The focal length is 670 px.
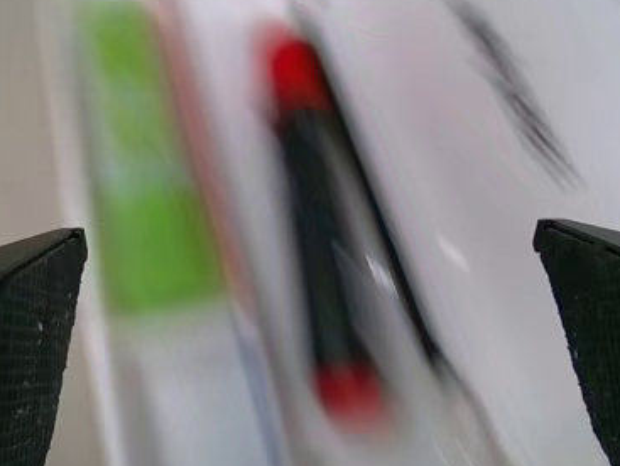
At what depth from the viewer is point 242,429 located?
0.169 meters

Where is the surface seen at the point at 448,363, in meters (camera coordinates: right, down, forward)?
(0.037, 0.035, 0.186)

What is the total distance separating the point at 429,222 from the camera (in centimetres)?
18.5

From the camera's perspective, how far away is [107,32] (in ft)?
0.715

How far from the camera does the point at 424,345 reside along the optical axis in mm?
187

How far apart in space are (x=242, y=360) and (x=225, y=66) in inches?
3.88

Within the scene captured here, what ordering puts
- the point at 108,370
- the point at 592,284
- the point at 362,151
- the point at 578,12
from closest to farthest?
the point at 592,284, the point at 578,12, the point at 108,370, the point at 362,151

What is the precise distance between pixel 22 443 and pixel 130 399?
0.307ft

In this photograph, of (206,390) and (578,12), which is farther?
(206,390)

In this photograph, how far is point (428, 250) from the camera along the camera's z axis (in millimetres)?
187

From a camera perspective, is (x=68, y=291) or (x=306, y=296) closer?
(x=68, y=291)

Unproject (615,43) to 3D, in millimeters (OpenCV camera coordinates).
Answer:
(61, -38, 134)

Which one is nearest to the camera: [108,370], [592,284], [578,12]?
[592,284]

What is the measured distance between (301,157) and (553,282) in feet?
0.328

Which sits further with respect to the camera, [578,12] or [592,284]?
[578,12]

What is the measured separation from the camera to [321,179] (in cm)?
18.7

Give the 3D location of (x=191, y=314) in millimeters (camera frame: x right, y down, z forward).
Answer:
(-32, 22, 180)

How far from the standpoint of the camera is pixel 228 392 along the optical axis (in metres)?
0.172

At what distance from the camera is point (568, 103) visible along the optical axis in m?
0.145

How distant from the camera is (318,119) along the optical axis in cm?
20.0

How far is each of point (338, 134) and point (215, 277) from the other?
5.8 centimetres

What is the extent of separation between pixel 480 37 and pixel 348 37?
5.4cm

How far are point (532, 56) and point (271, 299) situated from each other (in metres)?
0.091
